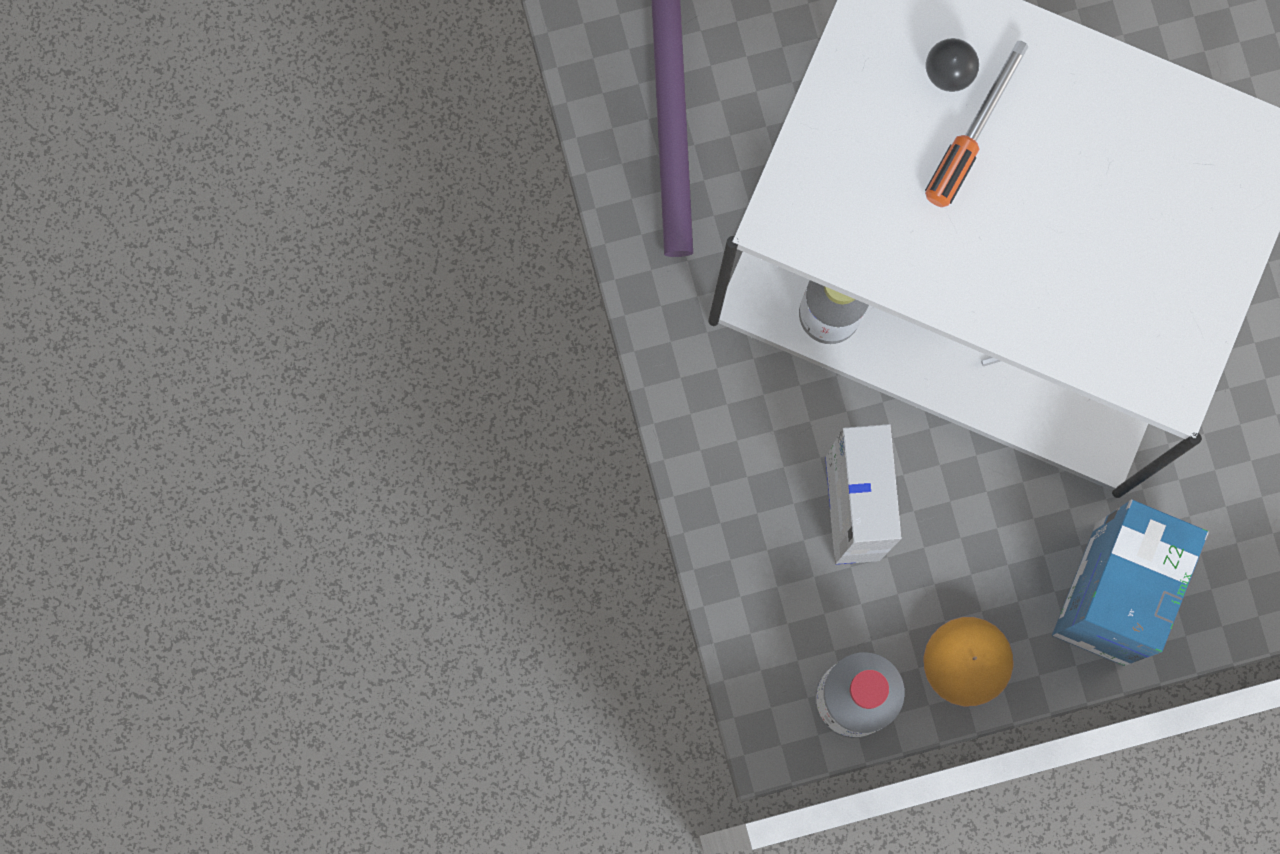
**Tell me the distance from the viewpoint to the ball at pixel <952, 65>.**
2.16 m

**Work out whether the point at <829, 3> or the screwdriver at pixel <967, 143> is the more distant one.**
the point at <829, 3>

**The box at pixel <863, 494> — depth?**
2.30 m

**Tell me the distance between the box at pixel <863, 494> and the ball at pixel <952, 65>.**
0.35 m

